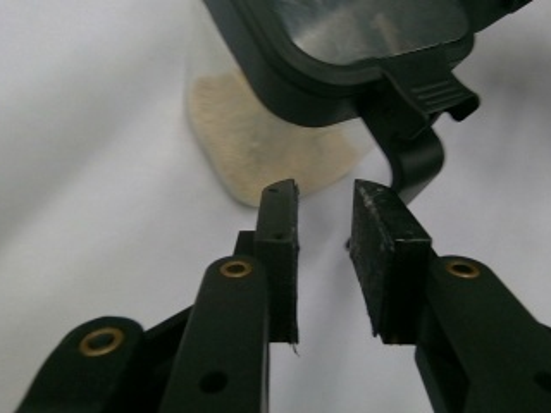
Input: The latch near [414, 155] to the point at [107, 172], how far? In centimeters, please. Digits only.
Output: 12.1
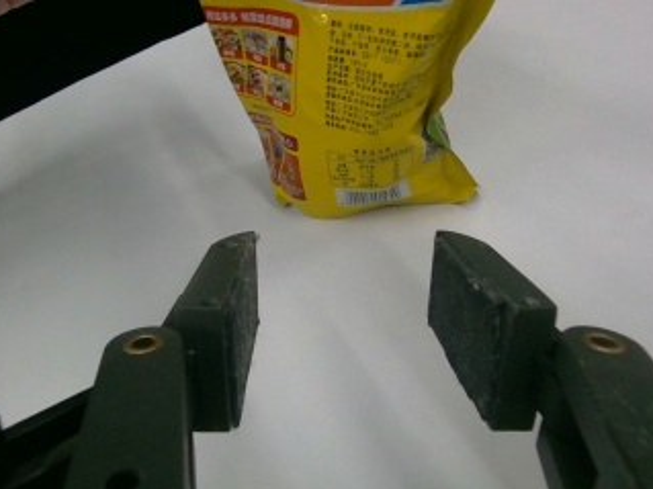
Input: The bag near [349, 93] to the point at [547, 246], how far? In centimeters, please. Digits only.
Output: 10.5
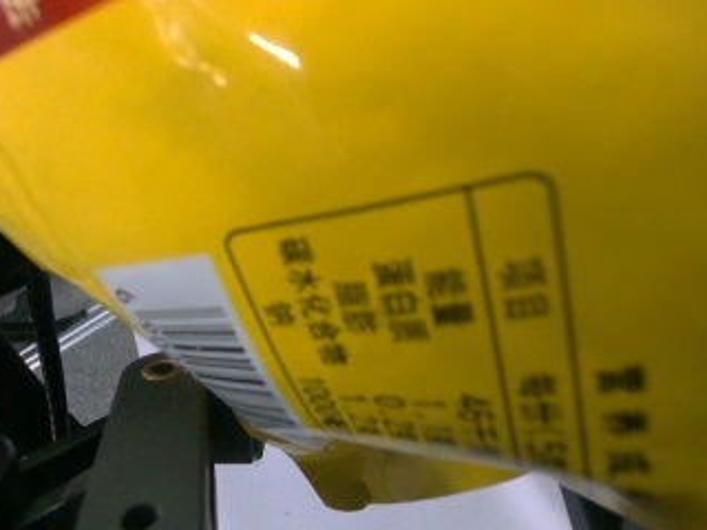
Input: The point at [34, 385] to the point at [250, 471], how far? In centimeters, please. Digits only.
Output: 25.5
